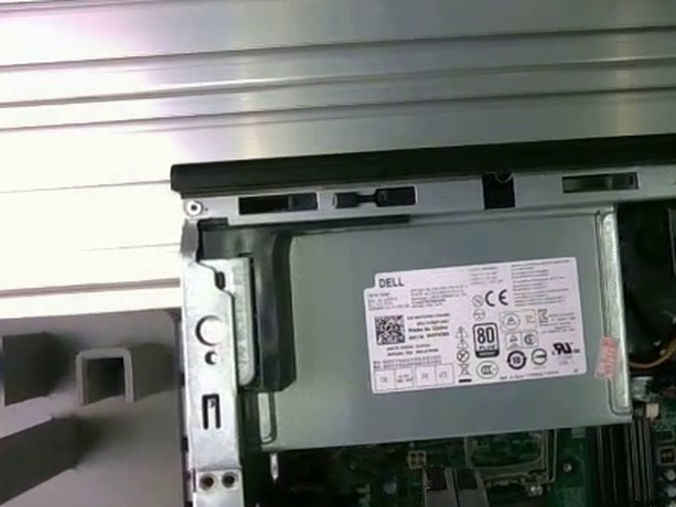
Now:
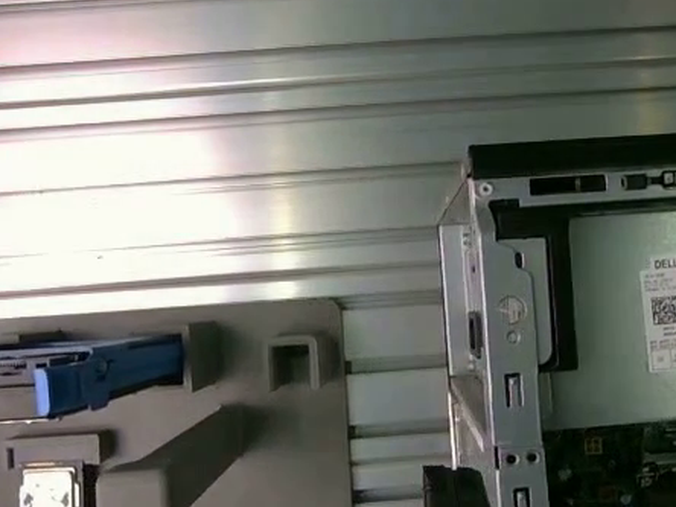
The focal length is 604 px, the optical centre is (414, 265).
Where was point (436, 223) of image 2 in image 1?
hidden
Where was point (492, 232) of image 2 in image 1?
[194, 252]
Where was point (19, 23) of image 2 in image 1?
out of view
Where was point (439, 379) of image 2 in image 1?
hidden
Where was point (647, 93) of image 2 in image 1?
[491, 102]
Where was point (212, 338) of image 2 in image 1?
[39, 350]
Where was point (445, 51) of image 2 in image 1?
[285, 60]
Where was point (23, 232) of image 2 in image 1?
out of view
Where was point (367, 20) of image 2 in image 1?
[208, 29]
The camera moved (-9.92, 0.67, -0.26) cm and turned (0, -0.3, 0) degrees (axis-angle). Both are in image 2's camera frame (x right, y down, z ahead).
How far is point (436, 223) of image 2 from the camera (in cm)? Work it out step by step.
In image 1: hidden, so can't triangulate
Depth: about 37.7 cm
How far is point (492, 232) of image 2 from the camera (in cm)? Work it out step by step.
In image 1: (194, 252)
Lens distortion: small
With the camera's turn undone = (194, 252) rotated by (0, 0.3, 0) degrees = (198, 252)
Disparity in x = 198 - 492 = -294 px
Pixels from centre = 198 - 414 = -216 px
Depth = (focal length * move right - pixels from centre * move ahead) / disparity = (604 * (-9.92) - (-216) * (-0.26)) / (-294) = (-5991.68 - 56.16) / (-294) = -6047.84 / (-294) = 20.6 cm
